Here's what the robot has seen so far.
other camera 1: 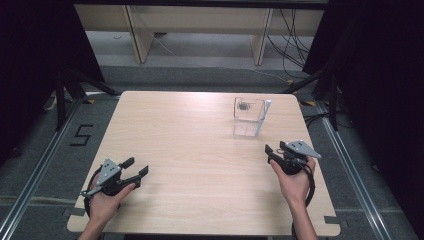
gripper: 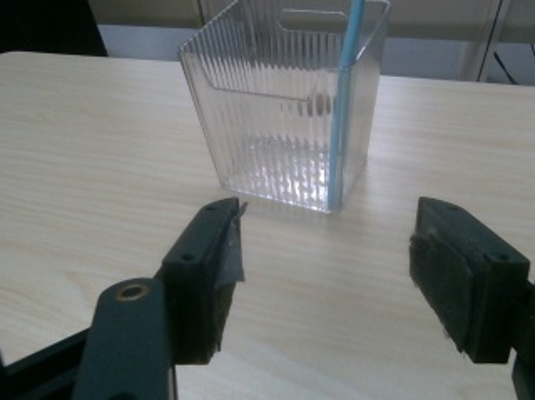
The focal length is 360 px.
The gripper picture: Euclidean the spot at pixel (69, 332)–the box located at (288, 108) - 17.1 cm
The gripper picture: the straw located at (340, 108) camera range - 19.0 cm
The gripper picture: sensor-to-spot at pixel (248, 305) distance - 20.0 cm
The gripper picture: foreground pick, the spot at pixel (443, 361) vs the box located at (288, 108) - the spot at pixel (443, 361)
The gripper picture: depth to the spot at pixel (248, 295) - 20.5 cm
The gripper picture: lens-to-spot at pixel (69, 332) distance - 20.3 cm
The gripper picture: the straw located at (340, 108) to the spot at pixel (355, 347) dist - 12.2 cm
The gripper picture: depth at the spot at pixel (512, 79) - 162.0 cm
